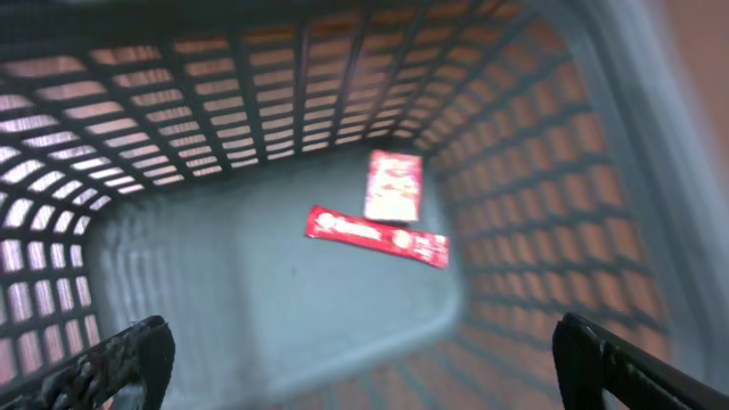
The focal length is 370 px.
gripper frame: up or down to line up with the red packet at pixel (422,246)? Down
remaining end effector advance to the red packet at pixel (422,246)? 0.273 m
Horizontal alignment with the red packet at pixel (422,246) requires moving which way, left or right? Right
